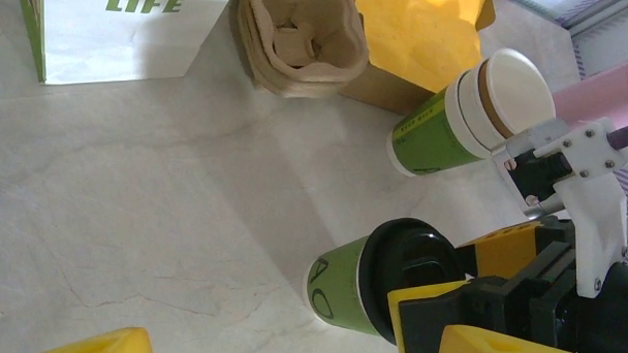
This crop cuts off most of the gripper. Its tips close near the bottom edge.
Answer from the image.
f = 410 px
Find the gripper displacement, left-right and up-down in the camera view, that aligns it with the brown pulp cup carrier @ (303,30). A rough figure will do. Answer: right by 0 in, up by 2 in
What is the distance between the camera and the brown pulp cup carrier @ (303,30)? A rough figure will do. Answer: 15 in
